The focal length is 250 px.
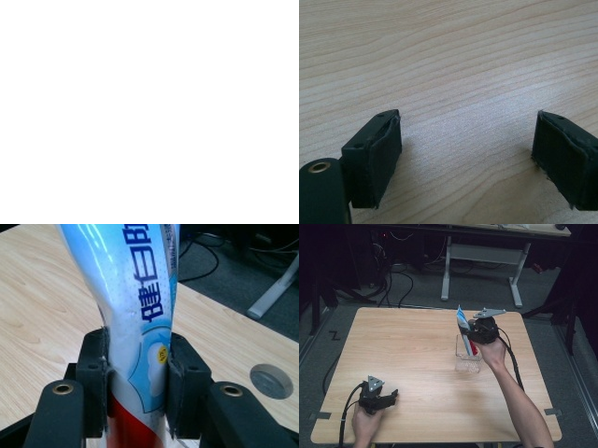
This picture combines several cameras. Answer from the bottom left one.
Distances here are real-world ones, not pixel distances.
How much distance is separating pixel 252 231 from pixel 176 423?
1530 mm

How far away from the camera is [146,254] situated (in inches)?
3.19

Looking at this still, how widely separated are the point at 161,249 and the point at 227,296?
145.4cm

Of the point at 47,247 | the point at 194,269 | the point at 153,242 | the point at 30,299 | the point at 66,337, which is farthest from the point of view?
the point at 194,269

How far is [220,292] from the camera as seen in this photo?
58.56 inches

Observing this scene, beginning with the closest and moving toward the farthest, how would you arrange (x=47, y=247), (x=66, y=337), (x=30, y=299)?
(x=66, y=337), (x=30, y=299), (x=47, y=247)

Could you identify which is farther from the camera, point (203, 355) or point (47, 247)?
point (47, 247)

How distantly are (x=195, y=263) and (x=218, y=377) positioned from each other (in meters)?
1.428

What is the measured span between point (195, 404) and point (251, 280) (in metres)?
1.647

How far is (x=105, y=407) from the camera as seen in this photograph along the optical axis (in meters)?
0.081

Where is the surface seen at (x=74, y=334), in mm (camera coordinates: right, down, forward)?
(-104, -2, 332)

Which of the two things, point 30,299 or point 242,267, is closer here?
point 30,299

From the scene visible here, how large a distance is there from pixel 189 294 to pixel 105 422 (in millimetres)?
355

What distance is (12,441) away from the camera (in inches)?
2.41

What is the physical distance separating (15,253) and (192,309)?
1.106ft

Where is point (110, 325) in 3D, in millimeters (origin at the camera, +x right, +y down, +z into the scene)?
(-13, -3, 83)

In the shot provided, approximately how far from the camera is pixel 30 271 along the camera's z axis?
0.409 metres

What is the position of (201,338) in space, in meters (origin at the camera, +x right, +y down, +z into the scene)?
(0.070, 0.003, 0.359)

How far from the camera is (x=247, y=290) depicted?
1.524 m

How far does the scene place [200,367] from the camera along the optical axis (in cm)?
8.2

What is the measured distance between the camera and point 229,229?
1.607 metres

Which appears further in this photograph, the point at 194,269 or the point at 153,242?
the point at 194,269

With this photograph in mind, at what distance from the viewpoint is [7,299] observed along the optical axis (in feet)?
1.182
